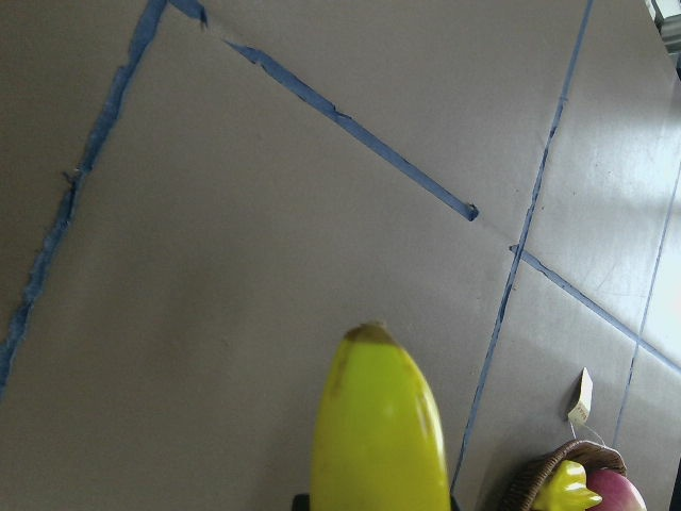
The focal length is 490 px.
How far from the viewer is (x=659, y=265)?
2.594 feet

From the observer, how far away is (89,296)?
9.71 inches

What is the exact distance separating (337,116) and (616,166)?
1.557ft

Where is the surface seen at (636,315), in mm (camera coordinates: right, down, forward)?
(446, 86, 745)

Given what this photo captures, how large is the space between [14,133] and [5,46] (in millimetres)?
37

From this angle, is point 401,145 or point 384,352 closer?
point 384,352

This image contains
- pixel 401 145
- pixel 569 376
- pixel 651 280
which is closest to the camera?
pixel 401 145

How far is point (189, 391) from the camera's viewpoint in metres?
0.29

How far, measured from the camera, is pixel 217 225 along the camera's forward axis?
11.29 inches

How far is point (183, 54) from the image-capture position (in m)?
0.26

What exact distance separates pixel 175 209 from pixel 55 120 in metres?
0.07

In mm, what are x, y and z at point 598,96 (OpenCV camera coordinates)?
(306, -193, 588)

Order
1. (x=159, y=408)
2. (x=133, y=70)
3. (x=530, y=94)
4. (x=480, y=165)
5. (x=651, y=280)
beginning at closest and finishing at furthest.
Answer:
1. (x=133, y=70)
2. (x=159, y=408)
3. (x=480, y=165)
4. (x=530, y=94)
5. (x=651, y=280)

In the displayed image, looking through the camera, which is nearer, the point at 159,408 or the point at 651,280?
the point at 159,408

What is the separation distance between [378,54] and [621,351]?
600 millimetres

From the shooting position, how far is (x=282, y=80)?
1.001 feet

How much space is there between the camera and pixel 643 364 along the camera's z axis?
0.79m

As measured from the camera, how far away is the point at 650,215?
0.74m

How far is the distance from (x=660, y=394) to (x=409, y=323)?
2.306 feet

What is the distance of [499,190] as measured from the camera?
47.1 centimetres

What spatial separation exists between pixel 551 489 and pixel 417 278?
284mm

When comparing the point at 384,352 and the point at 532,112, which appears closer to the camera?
the point at 384,352

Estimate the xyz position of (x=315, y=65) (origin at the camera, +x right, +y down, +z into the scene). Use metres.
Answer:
(-0.017, -0.125, 0.320)
